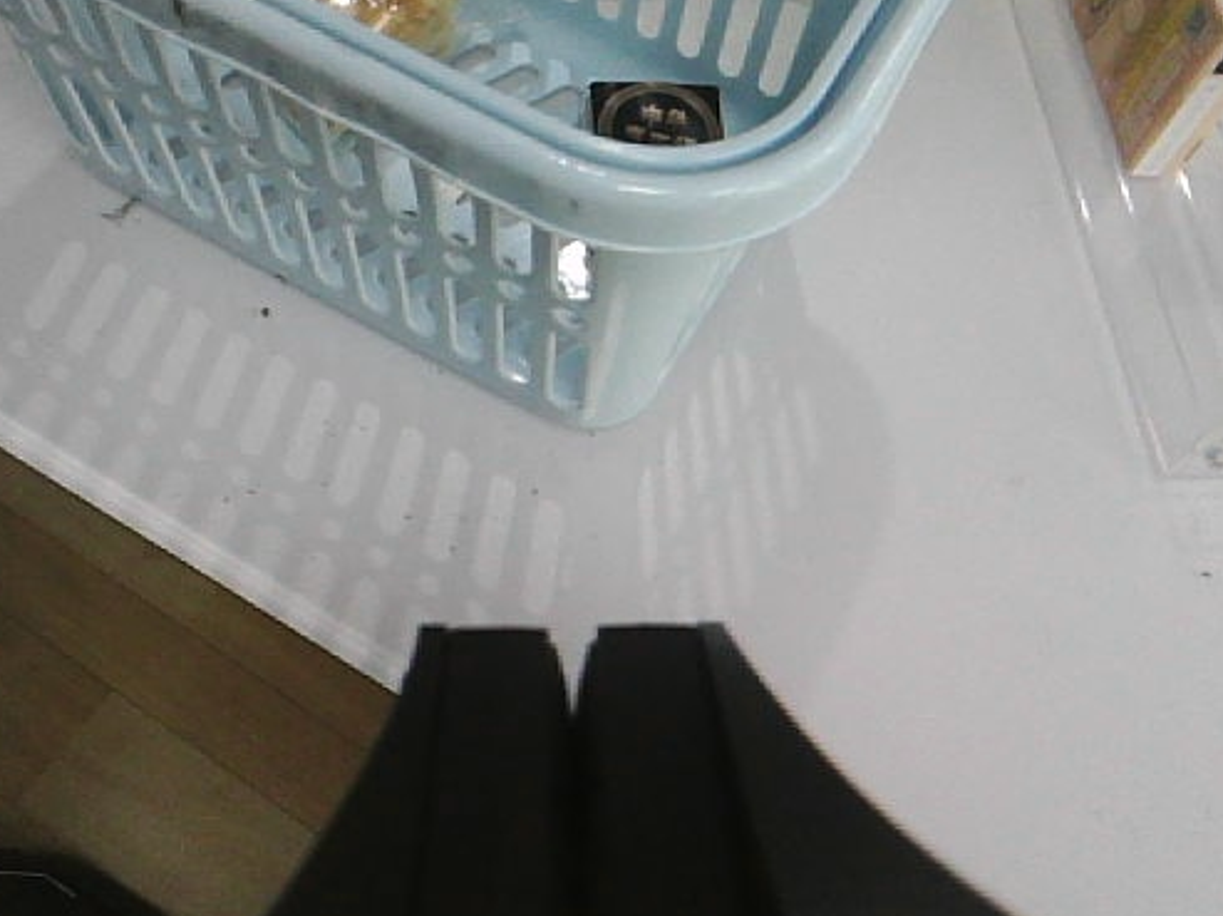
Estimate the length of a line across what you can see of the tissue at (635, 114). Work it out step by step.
Actual span ≈ 5.3 cm
Edge pixels: (589, 114), (720, 114)
Span in the image = 720 − 589 = 131 px
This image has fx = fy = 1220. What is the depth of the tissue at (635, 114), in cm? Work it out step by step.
Depth = focal length × actual span ÷ span in the image = 1220 × 5.3 ÷ 131 = 49.4 cm
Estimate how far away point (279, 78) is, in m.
0.298
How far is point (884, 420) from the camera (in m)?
0.463
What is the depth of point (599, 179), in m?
0.273
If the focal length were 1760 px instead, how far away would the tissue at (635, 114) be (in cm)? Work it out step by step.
Depth = focal length × actual span ÷ span in the image = 1760 × 5.3 ÷ 131 = 71.2 cm
